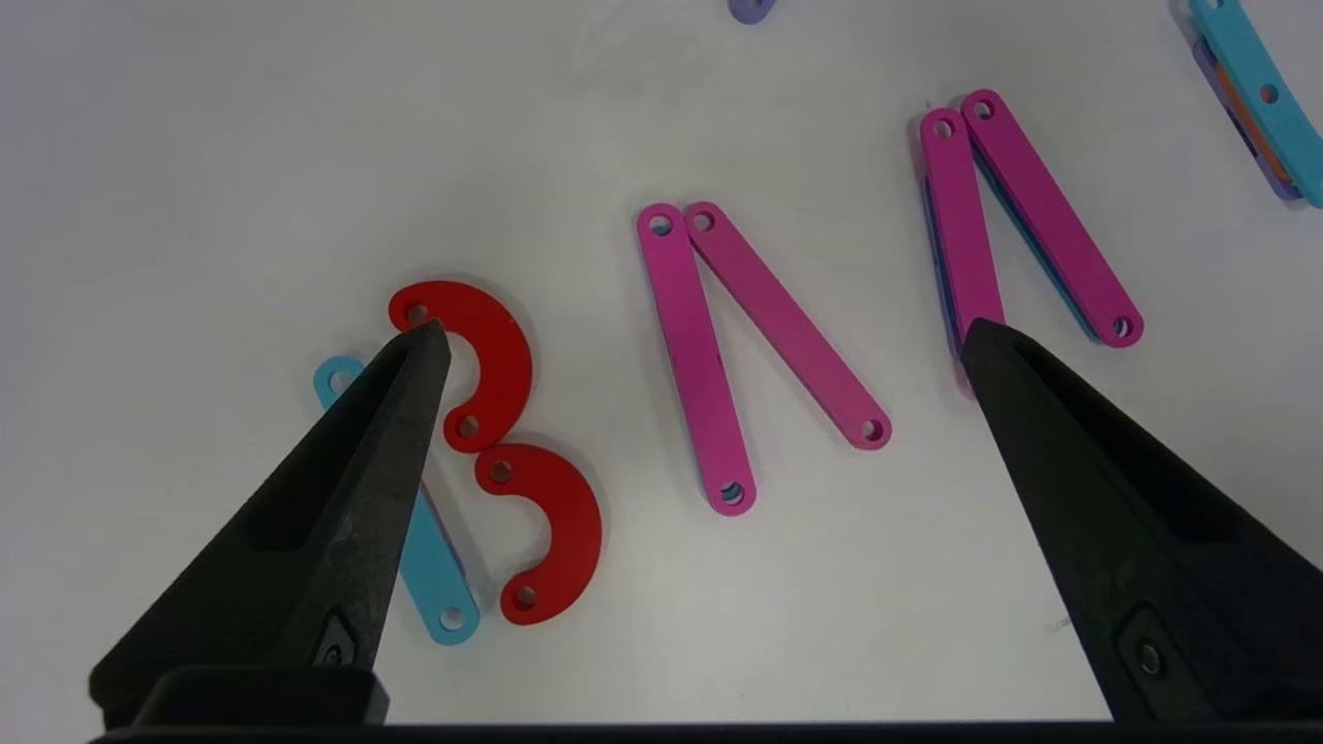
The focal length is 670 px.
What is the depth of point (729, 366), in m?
0.282
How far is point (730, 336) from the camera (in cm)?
28.3
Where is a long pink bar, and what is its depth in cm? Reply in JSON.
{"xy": [1072, 254], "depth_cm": 28.8}
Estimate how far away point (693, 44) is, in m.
0.292
